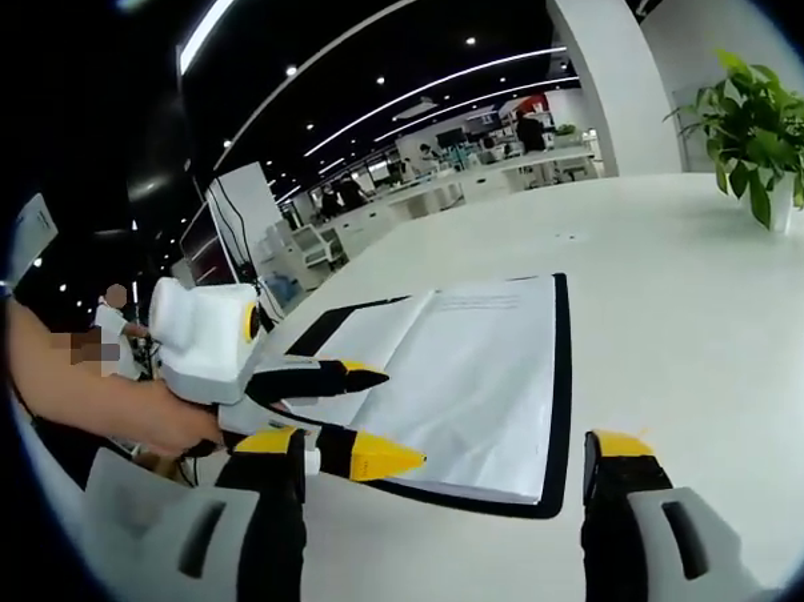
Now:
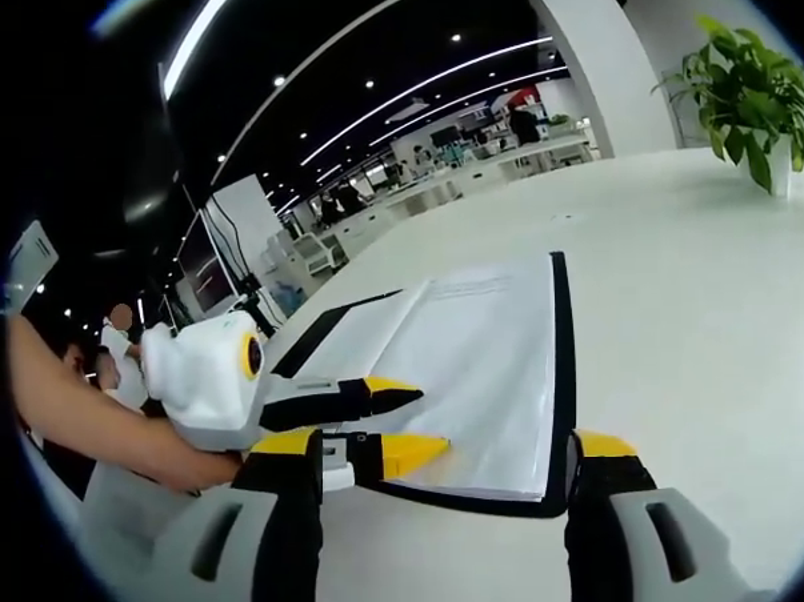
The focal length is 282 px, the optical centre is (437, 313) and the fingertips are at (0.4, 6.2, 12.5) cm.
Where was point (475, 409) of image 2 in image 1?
[479, 416]
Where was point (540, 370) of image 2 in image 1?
[541, 383]
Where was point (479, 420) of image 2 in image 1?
[483, 425]
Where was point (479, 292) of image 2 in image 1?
[485, 306]
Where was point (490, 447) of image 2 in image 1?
[493, 450]
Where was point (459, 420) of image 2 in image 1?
[463, 424]
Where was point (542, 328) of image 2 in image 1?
[543, 345]
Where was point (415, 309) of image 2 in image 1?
[421, 318]
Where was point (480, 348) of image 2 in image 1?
[485, 360]
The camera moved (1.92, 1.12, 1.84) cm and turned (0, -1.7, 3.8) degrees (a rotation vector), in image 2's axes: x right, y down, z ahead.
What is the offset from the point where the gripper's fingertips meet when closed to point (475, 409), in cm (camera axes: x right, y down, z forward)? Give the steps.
Match in image 1: (479, 416)
Lens distortion: too large to triangulate
Depth: about 18.9 cm
Right of the camera: about 2.6 cm
Down from the camera: about 6.8 cm
From the fingertips = (right, down, depth) - fingertips = (2.6, 6.8, 18.9) - (0.4, 6.2, 12.5) = (2.2, 0.6, 6.4) cm
Would closing now pinch that exact spot? no
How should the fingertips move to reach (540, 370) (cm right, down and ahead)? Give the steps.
Match in image 1: (541, 383)
Lens distortion: too large to triangulate
Depth: about 19.2 cm
Right of the camera: about 7.5 cm
Down from the camera: about 4.2 cm
From the fingertips = (right, down, depth) - fingertips = (7.5, 4.2, 19.2) - (0.4, 6.2, 12.5) = (7.1, -2.0, 6.7) cm
Would closing now pinch that exact spot? no
